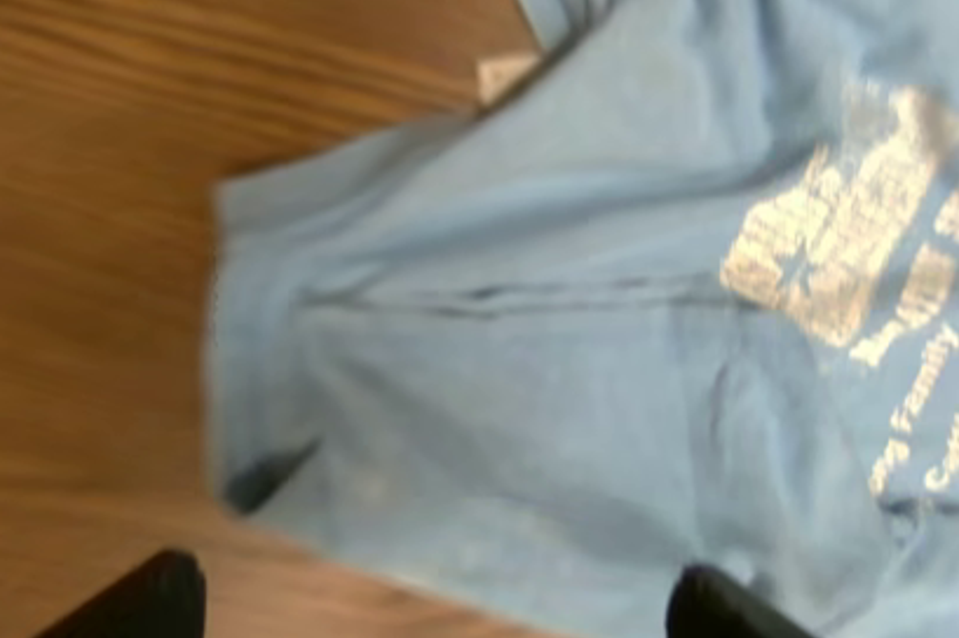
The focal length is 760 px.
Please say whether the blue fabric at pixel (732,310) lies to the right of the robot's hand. Yep.
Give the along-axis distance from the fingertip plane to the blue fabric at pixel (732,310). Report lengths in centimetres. 16.0 cm.
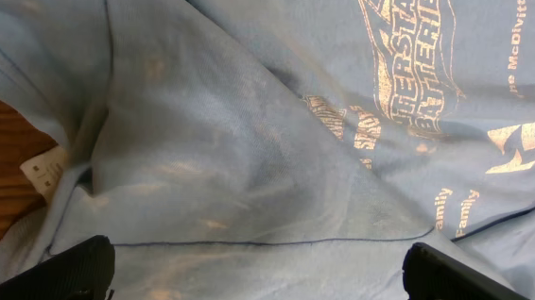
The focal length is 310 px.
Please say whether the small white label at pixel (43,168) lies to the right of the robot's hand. Nope.
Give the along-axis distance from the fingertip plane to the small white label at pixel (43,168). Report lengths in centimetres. 5.2 cm.
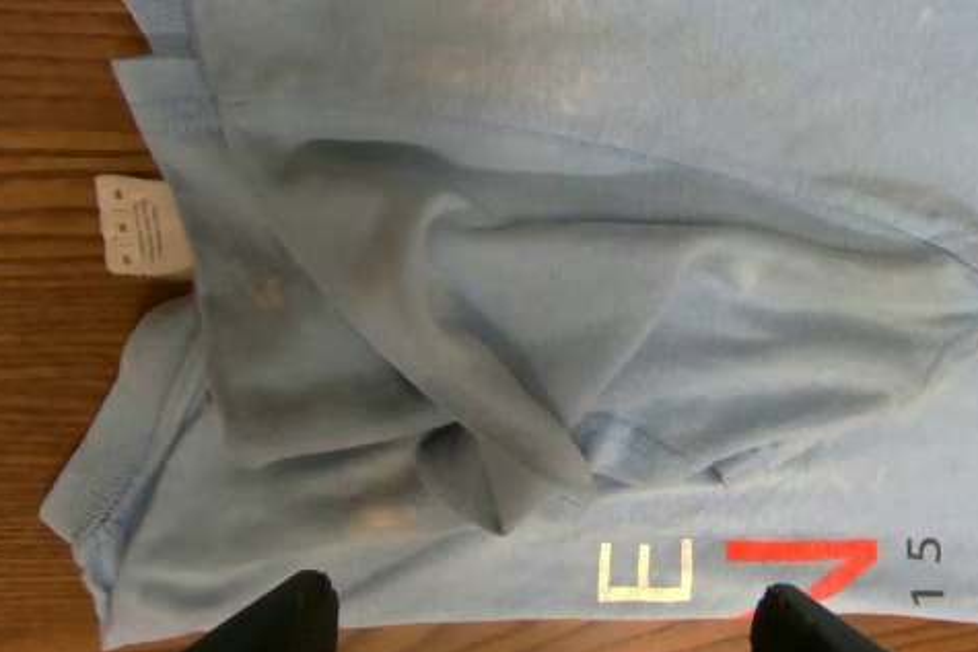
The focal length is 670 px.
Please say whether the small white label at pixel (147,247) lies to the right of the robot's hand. Nope.
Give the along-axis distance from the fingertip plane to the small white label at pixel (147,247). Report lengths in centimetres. 10.6 cm.
